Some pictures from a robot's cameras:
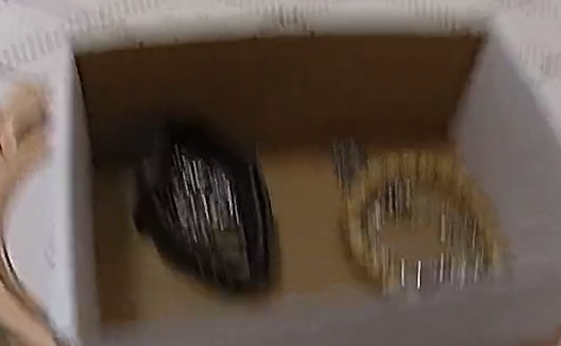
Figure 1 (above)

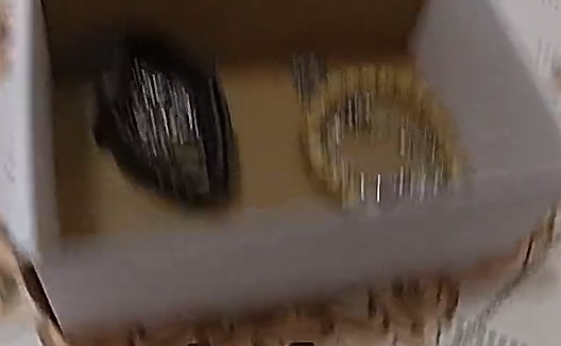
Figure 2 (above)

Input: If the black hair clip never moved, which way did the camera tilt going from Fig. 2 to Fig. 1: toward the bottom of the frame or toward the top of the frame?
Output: Toward the top of the frame
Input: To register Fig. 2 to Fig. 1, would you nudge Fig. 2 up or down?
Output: Down
